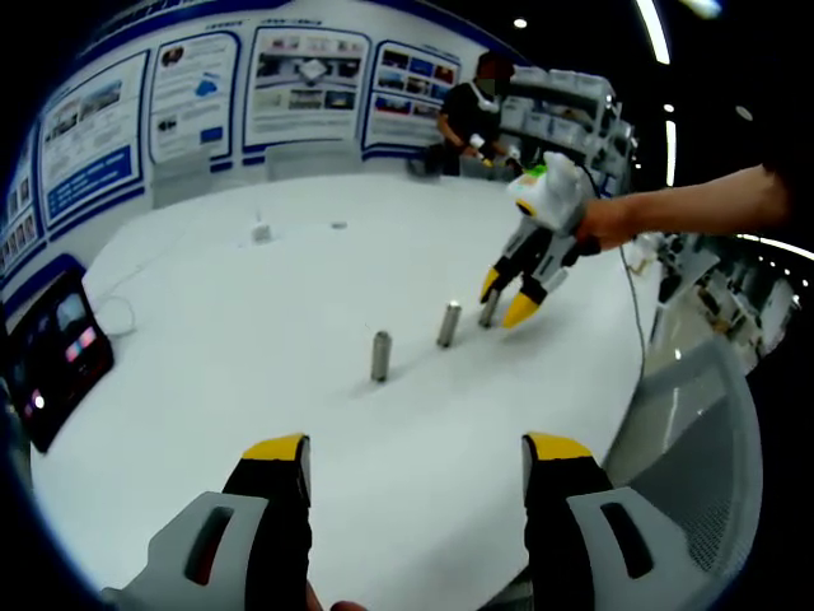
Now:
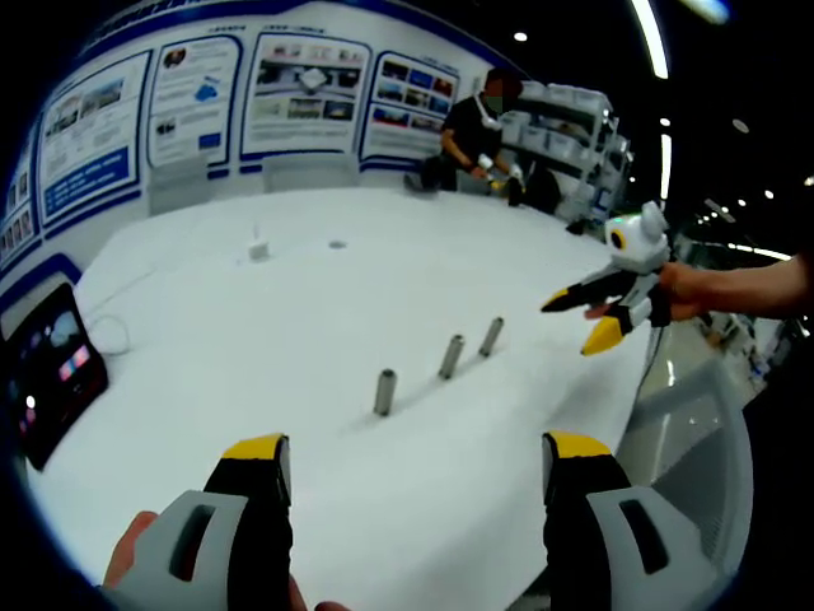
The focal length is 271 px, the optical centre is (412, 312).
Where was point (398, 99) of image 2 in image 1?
[400, 88]
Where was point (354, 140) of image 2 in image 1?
[356, 129]
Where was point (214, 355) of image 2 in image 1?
[215, 330]
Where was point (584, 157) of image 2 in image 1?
[587, 142]
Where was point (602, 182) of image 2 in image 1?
[607, 168]
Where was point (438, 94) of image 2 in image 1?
[439, 82]
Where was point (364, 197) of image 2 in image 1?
[366, 183]
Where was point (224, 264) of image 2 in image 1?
[227, 247]
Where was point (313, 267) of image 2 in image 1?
[314, 247]
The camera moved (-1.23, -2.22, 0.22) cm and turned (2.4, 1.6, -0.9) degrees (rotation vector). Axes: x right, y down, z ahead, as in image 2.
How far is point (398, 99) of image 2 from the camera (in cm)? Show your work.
In image 1: (400, 88)
Lens distortion: too large to triangulate
Depth: about 185.4 cm
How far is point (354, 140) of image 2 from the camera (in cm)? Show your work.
In image 1: (356, 129)
Lens distortion: too large to triangulate
Depth: about 191.0 cm
